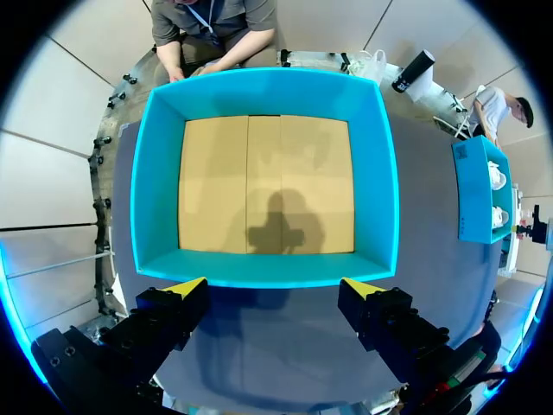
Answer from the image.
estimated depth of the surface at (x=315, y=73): 20.7 cm
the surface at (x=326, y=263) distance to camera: 27.7 cm
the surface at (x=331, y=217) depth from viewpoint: 34.2 cm
